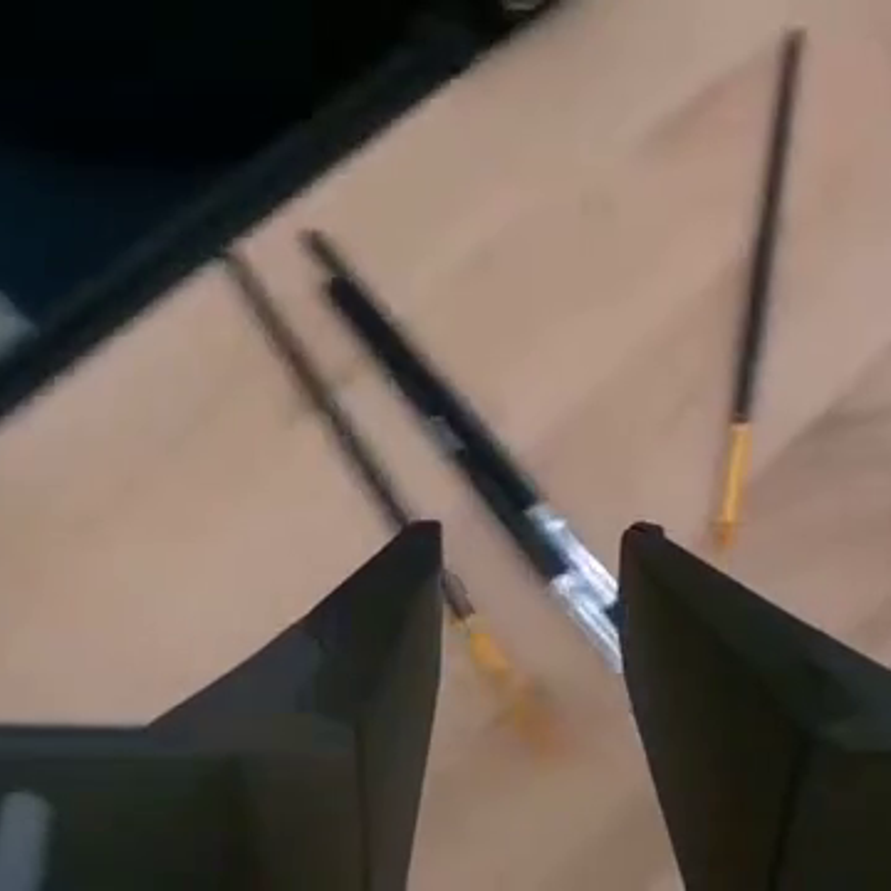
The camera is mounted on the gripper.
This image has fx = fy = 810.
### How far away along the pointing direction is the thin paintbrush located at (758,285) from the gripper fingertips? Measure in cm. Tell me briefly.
The thin paintbrush located at (758,285) is 12.8 centimetres ahead.

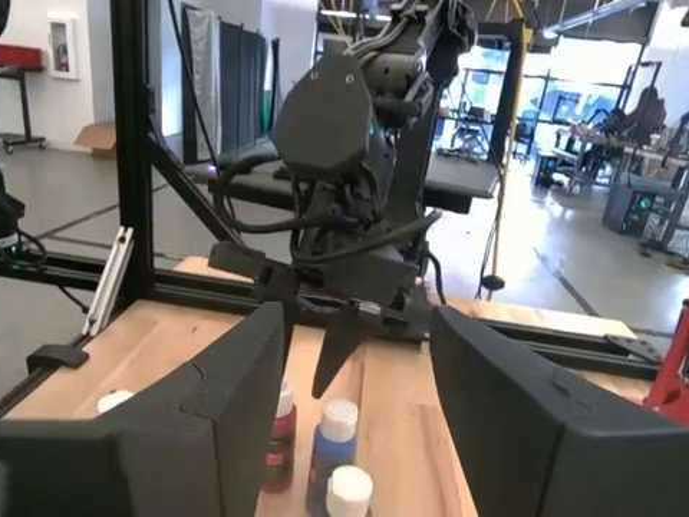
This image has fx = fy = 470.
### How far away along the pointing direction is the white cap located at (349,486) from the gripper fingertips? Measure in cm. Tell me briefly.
The white cap located at (349,486) is 11.9 centimetres ahead.

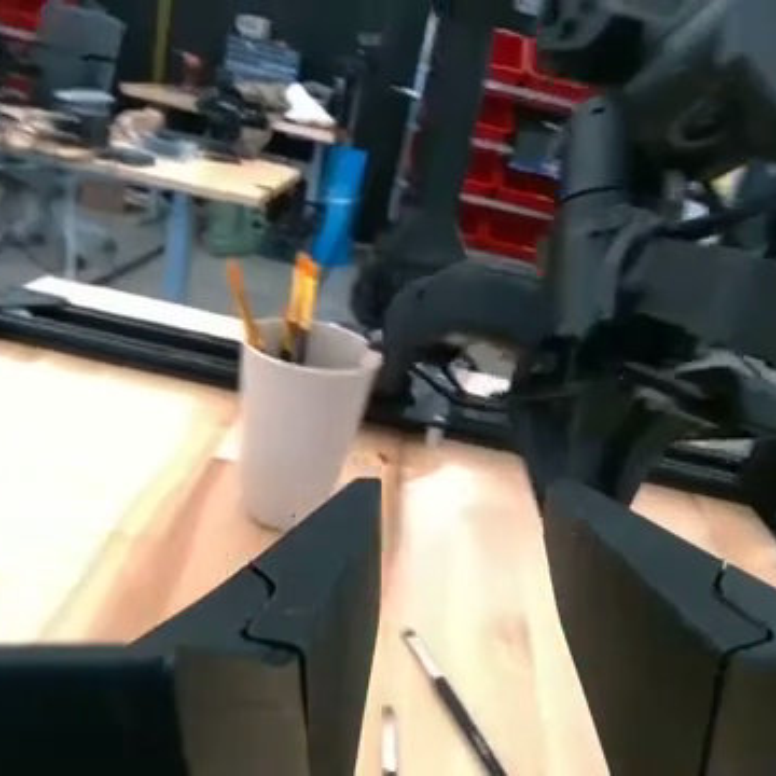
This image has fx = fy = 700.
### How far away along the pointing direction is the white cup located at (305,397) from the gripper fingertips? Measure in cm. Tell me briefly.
The white cup located at (305,397) is 28.4 centimetres ahead.

